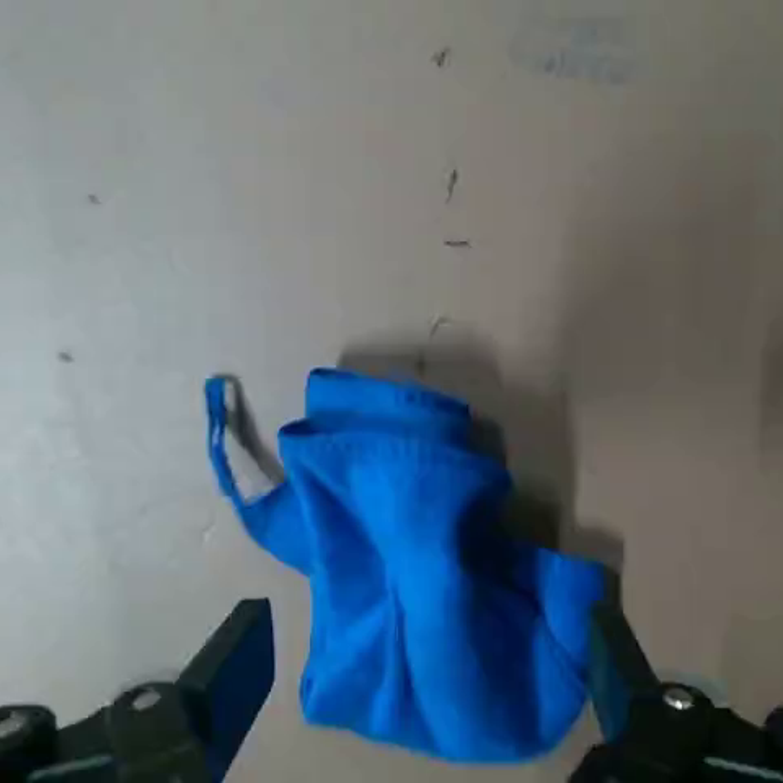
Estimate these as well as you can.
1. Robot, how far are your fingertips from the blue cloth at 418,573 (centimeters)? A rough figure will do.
5 cm.
